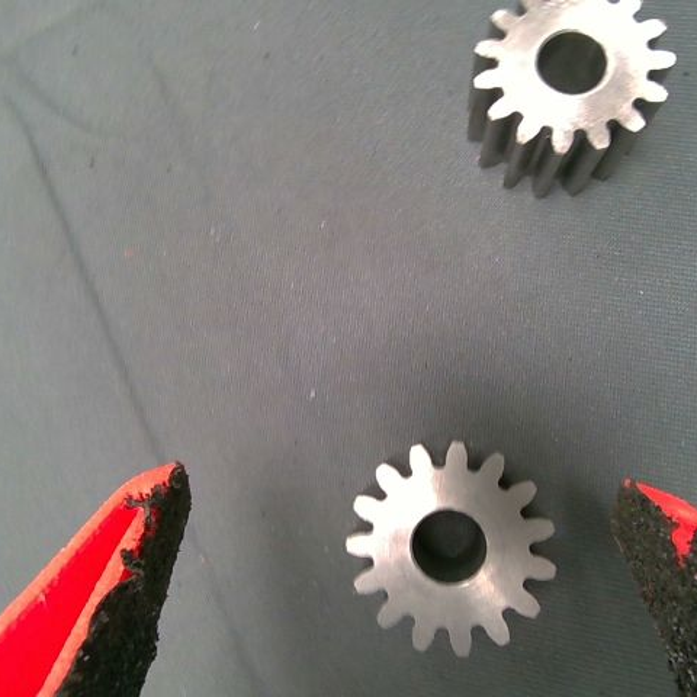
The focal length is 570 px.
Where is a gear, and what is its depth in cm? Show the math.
Location: (452, 588)
Edges: (445, 463), (457, 654)
Size in the image = sqrt((457 - 445)**2 + (654 - 463)**2) = 191 px
Physical size ~ 3.8 cm
Depth = focal length * physical size / size in the image = 570 * 3.8 / 191 = 11.3 cm
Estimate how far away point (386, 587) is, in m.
0.118
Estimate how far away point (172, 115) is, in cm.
15.6
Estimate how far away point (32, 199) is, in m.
0.159
